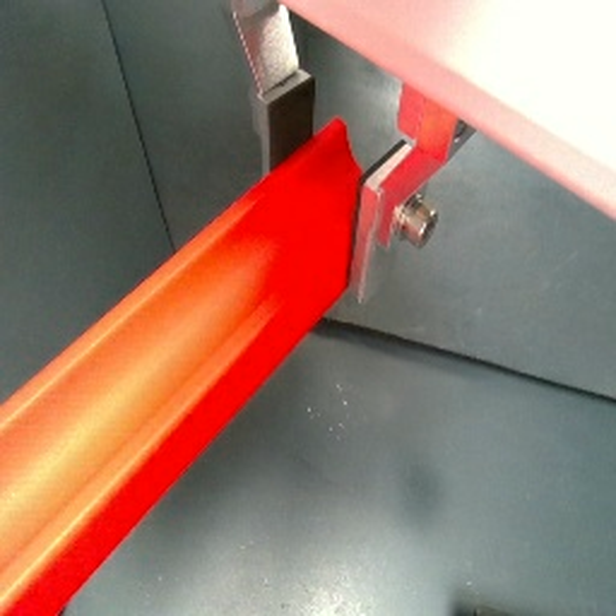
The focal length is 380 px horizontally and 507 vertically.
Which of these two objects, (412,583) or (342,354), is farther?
(342,354)

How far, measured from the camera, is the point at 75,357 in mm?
120

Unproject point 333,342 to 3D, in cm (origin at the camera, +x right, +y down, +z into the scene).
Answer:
(2.3, 1.7, 27.1)

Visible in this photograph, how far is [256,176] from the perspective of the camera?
0.258 m

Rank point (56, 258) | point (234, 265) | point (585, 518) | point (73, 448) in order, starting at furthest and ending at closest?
point (585, 518) → point (56, 258) → point (234, 265) → point (73, 448)

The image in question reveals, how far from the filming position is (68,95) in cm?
22.3

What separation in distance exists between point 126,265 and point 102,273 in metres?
0.016

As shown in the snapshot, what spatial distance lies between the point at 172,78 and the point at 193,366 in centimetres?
18.5

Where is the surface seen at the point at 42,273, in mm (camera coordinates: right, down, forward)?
(-140, -15, 202)

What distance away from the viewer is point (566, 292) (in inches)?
9.80

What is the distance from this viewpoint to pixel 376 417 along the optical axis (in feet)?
0.825

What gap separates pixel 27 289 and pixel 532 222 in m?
0.301

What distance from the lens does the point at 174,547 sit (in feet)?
0.697

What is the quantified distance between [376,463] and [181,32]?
246mm

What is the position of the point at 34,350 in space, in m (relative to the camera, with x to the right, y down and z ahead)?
(-0.139, 0.016, 0.195)

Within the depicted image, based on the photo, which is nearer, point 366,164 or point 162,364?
point 162,364

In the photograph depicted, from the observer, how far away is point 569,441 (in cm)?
25.3

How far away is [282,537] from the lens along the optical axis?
8.60 inches

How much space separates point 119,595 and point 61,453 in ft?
0.395

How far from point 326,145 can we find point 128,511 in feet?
0.422

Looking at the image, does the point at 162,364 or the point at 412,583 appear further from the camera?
the point at 412,583

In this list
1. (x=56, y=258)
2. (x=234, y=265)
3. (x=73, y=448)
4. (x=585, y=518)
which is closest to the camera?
(x=73, y=448)

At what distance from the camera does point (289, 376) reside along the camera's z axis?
10.19 inches
